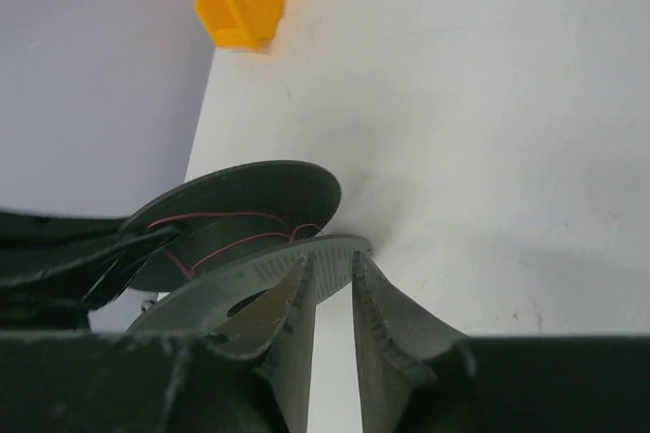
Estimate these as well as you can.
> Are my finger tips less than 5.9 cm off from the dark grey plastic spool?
no
